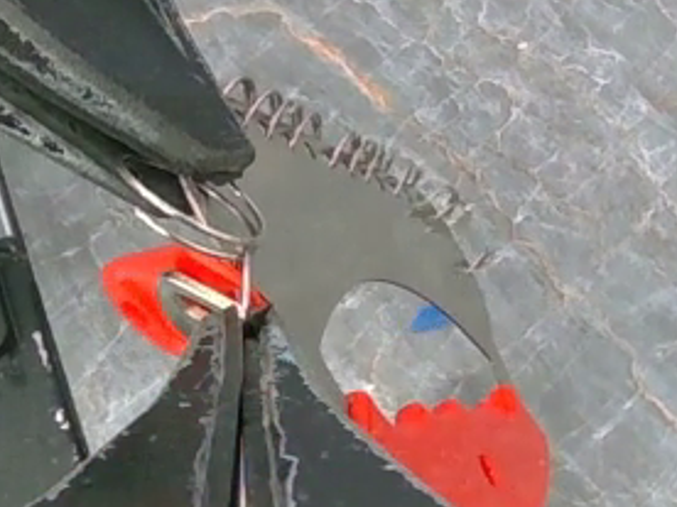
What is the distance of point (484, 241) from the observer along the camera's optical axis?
42.5 centimetres

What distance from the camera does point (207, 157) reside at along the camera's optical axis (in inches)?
5.93

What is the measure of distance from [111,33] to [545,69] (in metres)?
0.33

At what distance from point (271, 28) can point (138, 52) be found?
33.2 cm

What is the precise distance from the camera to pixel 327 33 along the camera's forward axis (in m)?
0.47

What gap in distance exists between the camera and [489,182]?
434 mm

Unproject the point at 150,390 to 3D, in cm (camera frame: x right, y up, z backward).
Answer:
(-7.4, -5.4, -41.6)

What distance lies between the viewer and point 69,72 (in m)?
0.14

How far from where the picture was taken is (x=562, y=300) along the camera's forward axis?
41.2 centimetres

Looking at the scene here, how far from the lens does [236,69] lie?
0.47m

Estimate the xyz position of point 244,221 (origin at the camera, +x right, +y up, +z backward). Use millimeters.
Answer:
(-15, 5, -162)

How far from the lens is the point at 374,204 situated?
0.596ft

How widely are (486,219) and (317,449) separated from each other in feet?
1.12

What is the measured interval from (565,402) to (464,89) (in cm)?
13.9

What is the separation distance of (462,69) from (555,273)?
10.0 centimetres

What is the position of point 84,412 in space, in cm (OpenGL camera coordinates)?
(-10.1, -6.3, -41.5)

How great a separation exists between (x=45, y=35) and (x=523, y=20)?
352mm

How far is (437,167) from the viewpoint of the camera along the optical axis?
440 millimetres
